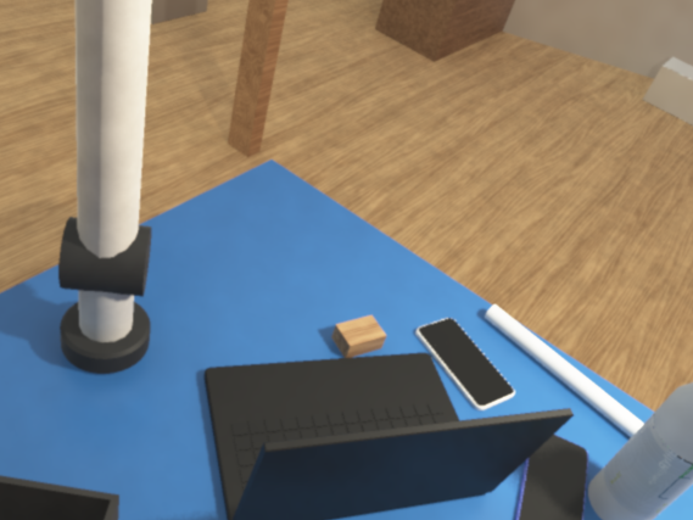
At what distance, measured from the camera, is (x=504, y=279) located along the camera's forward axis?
215.7 centimetres

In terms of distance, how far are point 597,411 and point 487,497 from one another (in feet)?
0.79

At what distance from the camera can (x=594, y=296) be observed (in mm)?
2207

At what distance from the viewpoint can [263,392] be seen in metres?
0.80

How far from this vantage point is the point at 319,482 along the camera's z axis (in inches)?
24.35

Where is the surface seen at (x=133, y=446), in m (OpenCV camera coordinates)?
(-0.227, 0.199, 0.722)

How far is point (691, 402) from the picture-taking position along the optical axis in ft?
2.24

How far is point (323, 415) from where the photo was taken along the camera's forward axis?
0.79m

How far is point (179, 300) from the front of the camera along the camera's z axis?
35.04 inches

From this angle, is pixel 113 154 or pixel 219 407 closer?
pixel 113 154

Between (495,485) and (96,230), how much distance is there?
0.51 metres

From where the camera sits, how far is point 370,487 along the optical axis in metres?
0.66

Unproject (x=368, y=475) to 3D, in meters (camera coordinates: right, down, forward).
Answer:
(0.021, 0.203, 0.635)

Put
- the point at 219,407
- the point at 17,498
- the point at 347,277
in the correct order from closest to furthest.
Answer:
the point at 17,498, the point at 219,407, the point at 347,277

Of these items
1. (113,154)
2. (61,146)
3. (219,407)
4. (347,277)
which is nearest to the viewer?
(113,154)

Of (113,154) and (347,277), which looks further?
(347,277)

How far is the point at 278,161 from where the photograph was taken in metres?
2.33

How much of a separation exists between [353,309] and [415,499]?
0.30m

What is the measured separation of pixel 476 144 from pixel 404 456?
2299 millimetres

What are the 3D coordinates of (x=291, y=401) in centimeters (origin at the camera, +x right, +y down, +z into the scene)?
(-6.5, 16.7, 80.0)

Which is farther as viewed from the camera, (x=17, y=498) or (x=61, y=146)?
(x=61, y=146)

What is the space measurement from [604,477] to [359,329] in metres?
0.34

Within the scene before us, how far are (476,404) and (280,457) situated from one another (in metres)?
0.39
